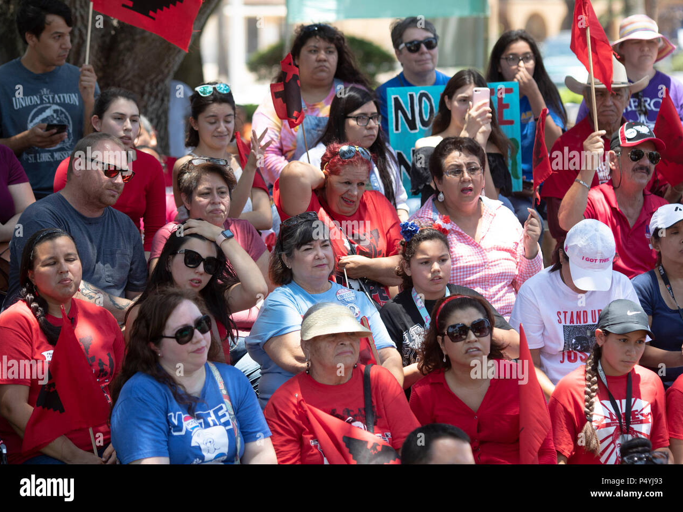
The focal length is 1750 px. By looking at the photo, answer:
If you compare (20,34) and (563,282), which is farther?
(20,34)

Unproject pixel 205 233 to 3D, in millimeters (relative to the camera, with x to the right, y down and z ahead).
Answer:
(-762, -125, 9812)

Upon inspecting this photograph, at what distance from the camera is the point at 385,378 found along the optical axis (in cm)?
886

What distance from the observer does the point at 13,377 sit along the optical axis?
28.1ft

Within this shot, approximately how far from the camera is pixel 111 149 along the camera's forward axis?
10.4 m

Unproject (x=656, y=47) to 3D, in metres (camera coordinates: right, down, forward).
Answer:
(2.53, -1.68, 14.03)

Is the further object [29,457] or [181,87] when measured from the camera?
[181,87]

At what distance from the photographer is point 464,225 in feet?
37.3

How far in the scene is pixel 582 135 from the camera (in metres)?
12.8

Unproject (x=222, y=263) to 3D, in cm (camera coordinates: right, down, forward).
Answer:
(-67, 4, 985)

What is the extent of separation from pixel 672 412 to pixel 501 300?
181cm

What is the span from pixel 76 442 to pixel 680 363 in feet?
12.1

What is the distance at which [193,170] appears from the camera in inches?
422

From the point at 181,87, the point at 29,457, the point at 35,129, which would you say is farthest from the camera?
the point at 181,87

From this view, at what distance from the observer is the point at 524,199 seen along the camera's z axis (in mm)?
13672

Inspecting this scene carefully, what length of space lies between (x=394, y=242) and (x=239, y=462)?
363 centimetres

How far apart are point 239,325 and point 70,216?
1287 millimetres

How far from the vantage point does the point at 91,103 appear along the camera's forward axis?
13.0 meters

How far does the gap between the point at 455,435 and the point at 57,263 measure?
2447 millimetres

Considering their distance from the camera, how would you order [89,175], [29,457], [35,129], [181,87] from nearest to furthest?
[29,457] < [89,175] < [35,129] < [181,87]

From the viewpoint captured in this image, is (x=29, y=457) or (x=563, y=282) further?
(x=563, y=282)

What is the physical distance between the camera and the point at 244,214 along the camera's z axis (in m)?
12.0

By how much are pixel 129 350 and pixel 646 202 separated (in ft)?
16.5
